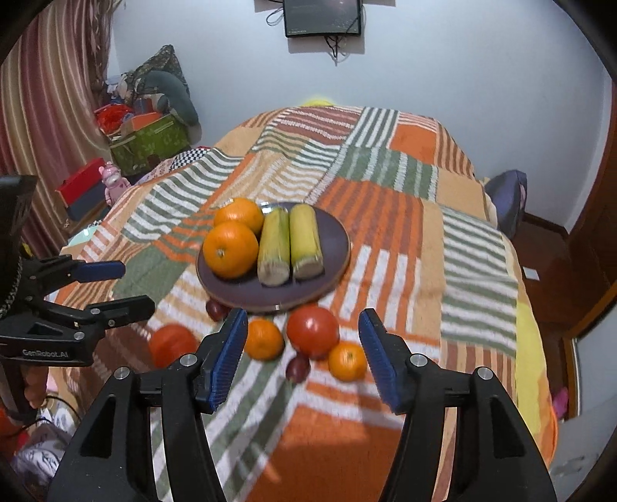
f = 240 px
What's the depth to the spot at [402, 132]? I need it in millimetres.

Looks like 511 millimetres.

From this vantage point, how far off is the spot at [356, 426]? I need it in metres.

The camera is 0.152 metres from the spot at [356, 426].

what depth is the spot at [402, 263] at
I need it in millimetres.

The spot at [402, 263] sits about 267 millimetres away.

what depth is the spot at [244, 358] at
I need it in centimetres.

Depth: 20.1 centimetres.

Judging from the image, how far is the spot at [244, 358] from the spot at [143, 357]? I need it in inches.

roughly 4.5 inches

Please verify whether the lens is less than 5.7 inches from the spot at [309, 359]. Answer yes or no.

No

